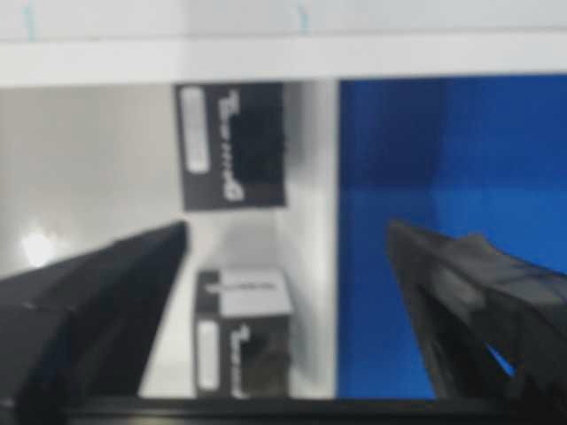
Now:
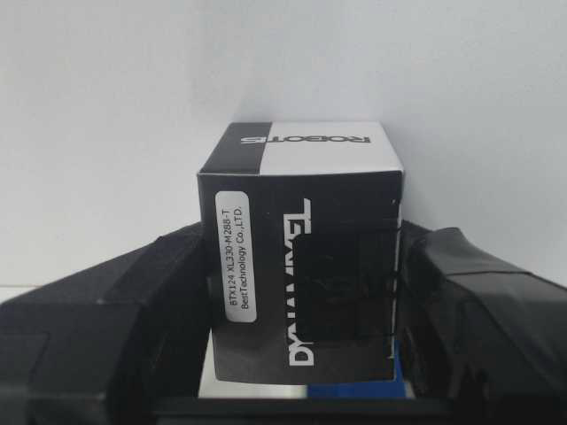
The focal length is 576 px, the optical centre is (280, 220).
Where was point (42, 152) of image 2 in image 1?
out of view
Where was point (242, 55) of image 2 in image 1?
out of view
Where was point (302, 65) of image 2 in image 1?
out of view
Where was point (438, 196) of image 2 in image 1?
out of view
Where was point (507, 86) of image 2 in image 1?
out of view
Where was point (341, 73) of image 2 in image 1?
out of view
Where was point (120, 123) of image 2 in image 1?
out of view
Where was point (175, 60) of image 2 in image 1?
out of view
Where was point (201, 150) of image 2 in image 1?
out of view
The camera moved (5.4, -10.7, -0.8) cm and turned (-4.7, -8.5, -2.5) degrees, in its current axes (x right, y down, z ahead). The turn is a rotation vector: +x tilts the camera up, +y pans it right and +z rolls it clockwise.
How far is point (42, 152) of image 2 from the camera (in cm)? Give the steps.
In image 1: out of view, so can't triangulate
Depth by eye ≈ 19.0 cm
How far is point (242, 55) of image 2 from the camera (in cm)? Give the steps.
In image 1: out of view, so can't triangulate
Depth by eye ≈ 17.3 cm
